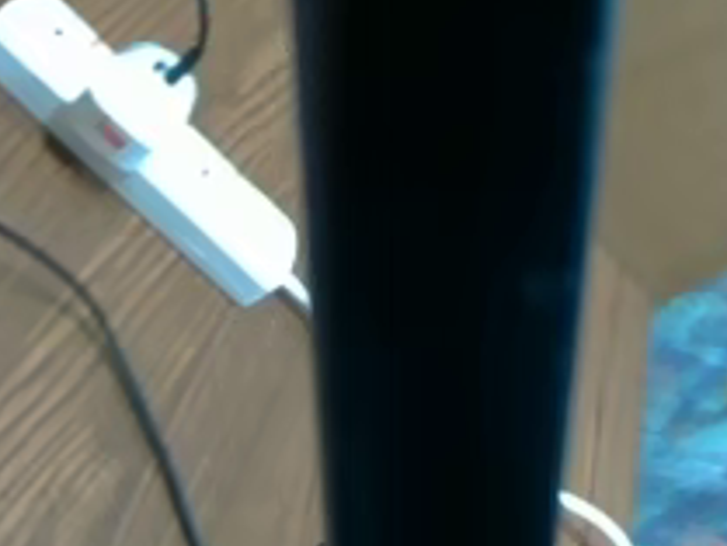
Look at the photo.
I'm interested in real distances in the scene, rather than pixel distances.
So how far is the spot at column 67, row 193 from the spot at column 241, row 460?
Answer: approx. 16.3 centimeters
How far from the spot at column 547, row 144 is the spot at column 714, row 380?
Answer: approx. 112.5 centimeters
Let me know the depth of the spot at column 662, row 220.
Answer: approx. 100.8 centimeters
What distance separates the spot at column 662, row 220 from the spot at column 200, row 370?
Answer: approx. 55.0 centimeters
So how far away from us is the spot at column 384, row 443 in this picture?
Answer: approx. 5.3 centimeters
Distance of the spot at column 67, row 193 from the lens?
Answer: approx. 59.0 centimeters
